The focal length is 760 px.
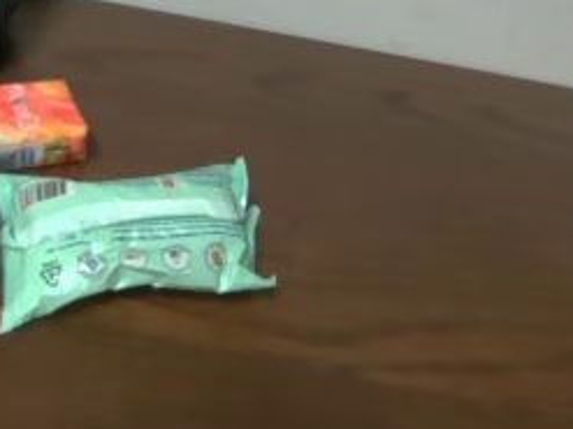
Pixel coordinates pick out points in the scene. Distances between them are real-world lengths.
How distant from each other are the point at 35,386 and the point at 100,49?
300 mm

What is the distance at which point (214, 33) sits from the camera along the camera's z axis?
57.9cm

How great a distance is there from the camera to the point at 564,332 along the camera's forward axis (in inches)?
14.93

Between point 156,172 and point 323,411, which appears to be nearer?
point 323,411

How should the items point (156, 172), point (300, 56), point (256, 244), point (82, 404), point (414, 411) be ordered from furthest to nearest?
1. point (300, 56)
2. point (156, 172)
3. point (256, 244)
4. point (414, 411)
5. point (82, 404)

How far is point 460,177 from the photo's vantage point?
0.478 meters

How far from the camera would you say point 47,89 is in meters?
0.408

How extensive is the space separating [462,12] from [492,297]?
0.288 metres

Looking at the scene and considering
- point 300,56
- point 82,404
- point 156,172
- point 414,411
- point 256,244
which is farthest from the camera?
point 300,56

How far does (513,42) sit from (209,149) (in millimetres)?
295

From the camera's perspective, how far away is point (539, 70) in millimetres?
621

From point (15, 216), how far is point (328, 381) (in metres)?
0.153

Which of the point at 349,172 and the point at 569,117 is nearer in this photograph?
the point at 349,172

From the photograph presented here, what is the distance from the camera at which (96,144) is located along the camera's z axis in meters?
0.426

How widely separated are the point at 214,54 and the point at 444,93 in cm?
17.5

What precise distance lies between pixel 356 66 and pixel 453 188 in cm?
15.8

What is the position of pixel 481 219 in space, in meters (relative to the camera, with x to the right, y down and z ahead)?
(0.111, 0.002, 0.446)

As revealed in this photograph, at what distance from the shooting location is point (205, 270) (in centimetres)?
33.1

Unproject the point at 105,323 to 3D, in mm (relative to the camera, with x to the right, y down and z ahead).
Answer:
(-77, 46, 321)

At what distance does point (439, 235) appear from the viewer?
424 millimetres

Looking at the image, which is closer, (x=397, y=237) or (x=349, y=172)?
(x=397, y=237)

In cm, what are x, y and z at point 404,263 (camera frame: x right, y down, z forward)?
(6.0, 2.4, 39.7)

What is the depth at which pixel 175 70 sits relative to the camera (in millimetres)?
519
